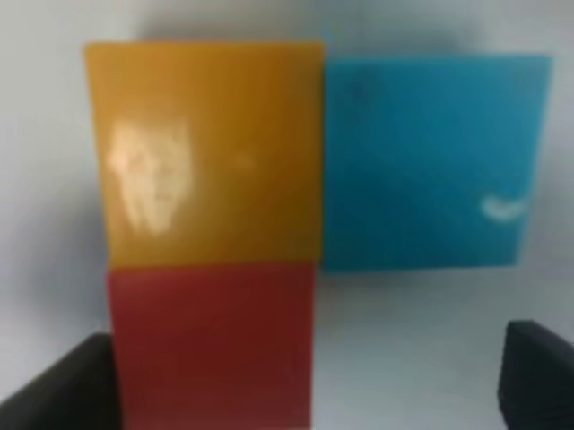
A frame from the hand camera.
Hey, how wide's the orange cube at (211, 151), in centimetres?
4.0 centimetres
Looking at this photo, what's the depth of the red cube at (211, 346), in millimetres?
109 millimetres
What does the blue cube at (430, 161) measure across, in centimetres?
4.1 centimetres
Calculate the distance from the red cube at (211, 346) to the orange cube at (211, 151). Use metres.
0.039 metres
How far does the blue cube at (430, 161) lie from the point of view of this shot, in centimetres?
10.3 centimetres
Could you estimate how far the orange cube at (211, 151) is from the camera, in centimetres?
9.9 centimetres
